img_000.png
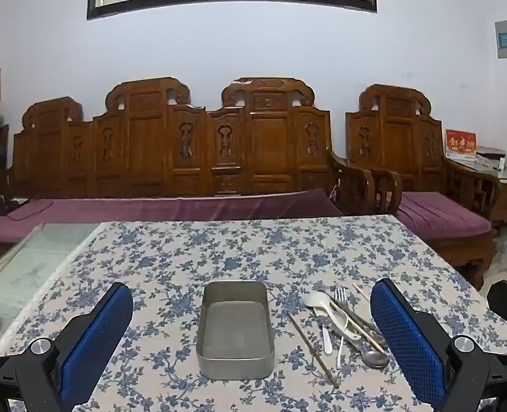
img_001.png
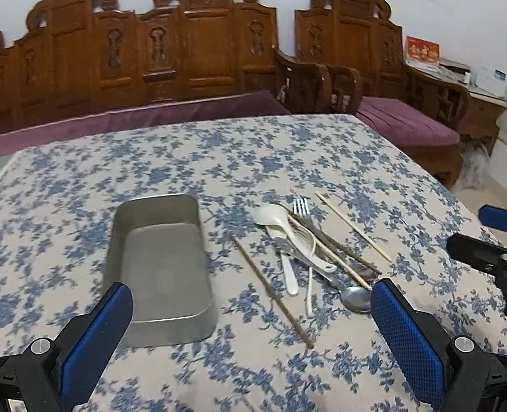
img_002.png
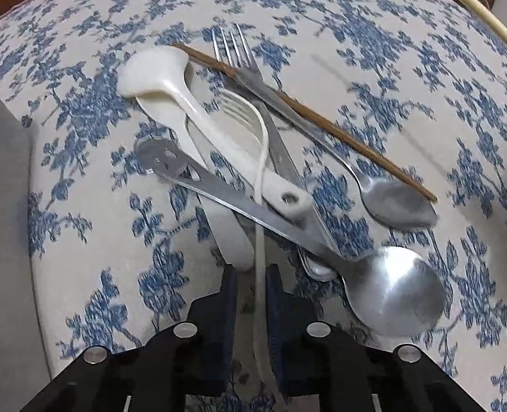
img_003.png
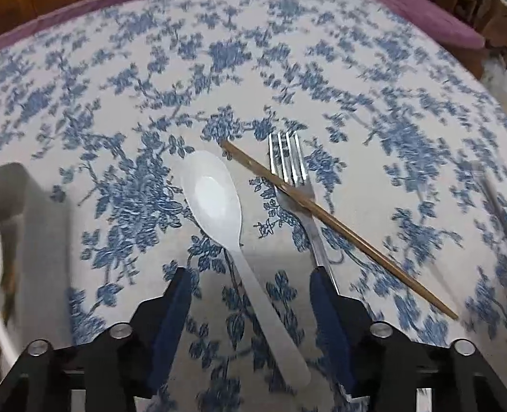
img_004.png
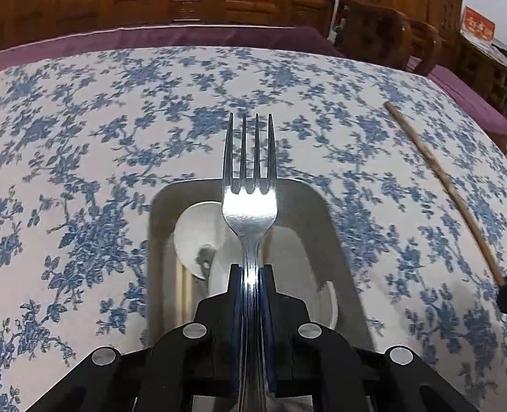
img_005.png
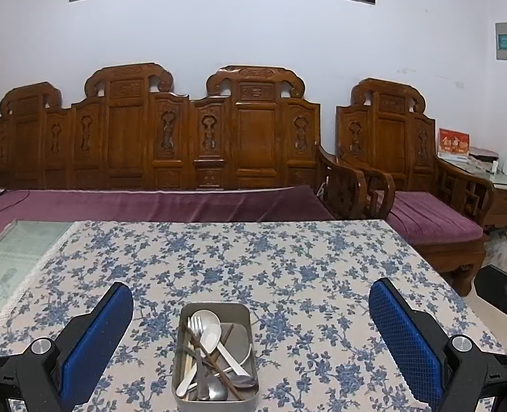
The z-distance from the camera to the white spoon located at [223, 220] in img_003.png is 0.6 ft.
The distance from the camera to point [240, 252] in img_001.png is 1.3 ft.
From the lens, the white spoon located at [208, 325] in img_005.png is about 1.6 ft away.
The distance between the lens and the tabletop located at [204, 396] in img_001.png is 0.8 ft.
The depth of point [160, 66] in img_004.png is 1.4 ft.
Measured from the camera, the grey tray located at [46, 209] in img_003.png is 0.5 ft away.
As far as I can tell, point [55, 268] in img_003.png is 0.5 ft from the camera.
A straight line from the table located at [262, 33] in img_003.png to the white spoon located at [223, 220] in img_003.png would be 0.9 ft long.
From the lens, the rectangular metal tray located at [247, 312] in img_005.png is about 1.7 ft away.
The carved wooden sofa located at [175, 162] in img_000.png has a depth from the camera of 5.3 ft.
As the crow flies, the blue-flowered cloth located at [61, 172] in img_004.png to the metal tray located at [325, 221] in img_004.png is 0.9 ft.
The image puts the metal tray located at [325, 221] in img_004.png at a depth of 0.7 ft.
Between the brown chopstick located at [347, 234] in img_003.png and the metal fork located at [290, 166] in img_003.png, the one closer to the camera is the brown chopstick.
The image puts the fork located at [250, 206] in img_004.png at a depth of 0.5 ft.
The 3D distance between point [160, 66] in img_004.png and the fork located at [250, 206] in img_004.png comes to 1.3 ft.
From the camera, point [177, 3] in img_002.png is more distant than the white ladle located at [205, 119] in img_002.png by 0.3 ft.
